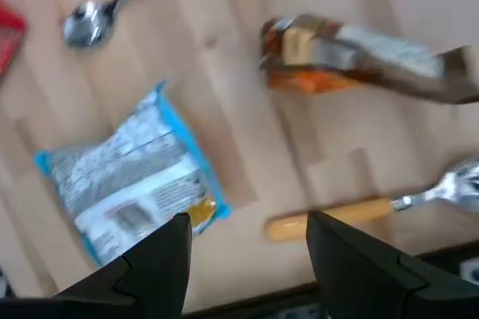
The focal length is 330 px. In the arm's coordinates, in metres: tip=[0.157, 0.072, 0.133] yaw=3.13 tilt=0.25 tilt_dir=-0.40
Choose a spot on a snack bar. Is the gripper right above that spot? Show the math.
Snack bar: at (362, 55)
Where the gripper would land: (283, 150)
Gap right in the picture: about 0.042 m
Gap up in the picture: about 0.062 m
Picture right, in the arm's axes = (cos(yaw), sin(yaw)) = (cos(3.13), sin(3.13)) = (-1.000, 0.012)
Picture up, in the arm's axes = (-sin(yaw), cos(yaw)) = (-0.012, -1.000)
Move = gap right * picture right + gap up * picture up = 0.042 * (-1.000, 0.012) + 0.062 * (-0.012, -1.000) = (-0.043, -0.061) m
New position = tip + move = (0.157, 0.072) + (-0.043, -0.061) = (0.114, 0.011) m
Length of the move = sqrt((-0.043)^2 + (-0.061)^2) = 0.075 m
Lined up (within 0.02 m)? 0.075 >= 0.02, so no
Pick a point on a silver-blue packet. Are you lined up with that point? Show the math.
Silver-blue packet: at (132, 192)
Where the gripper would land: (283, 150)
Gap right in the picture: about -0.102 m
Gap up in the picture: about -0.026 m
Picture right, in the arm's axes = (cos(yaw), sin(yaw)) = (cos(3.13), sin(3.13)) = (-1.000, 0.012)
Picture up, in the arm's axes = (-sin(yaw), cos(yaw)) = (-0.012, -1.000)
Move = gap right * picture right + gap up * picture up = -0.102 * (-1.000, 0.012) + (-0.026) * (-0.012, -1.000) = (0.102, 0.025) m
New position = tip + move = (0.157, 0.072) + (0.102, 0.025) = (0.259, 0.097) m
Length of the move = sqrt(0.102^2 + 0.025^2) = 0.105 m
Lined up (within 0.02 m)? 0.105 >= 0.02, so no
